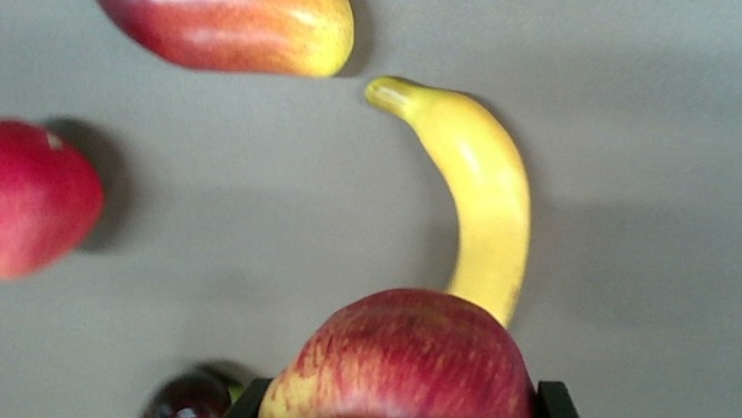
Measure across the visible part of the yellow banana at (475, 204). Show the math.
Physical span ≈ 11.6 cm
Opposite edges: (426, 87), (516, 299)
Span in the image = √((516 - 426)² + (299 - 87)²) = 230 px
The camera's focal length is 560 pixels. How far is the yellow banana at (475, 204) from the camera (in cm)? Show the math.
Distance from the camera = focal length × physical span / span in the image = 560 × 11.6 / 230 = 28.2 cm
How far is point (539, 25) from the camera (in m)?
0.283
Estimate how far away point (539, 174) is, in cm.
30.4
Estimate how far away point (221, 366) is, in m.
0.346
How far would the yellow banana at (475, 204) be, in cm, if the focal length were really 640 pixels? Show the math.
Distance from the camera = focal length × physical span / span in the image = 640 × 11.6 / 230 = 32.3 cm
